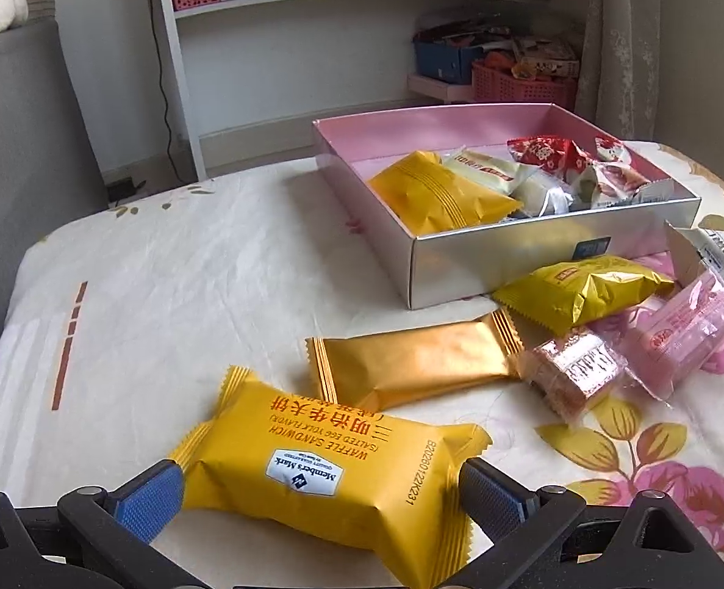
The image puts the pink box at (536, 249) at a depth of 24.3 centimetres.
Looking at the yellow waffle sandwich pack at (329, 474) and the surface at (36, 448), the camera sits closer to the yellow waffle sandwich pack at (329, 474).
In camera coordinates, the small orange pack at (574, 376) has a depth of 18.3 centimetres.
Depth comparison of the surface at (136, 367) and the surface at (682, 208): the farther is the surface at (682, 208).
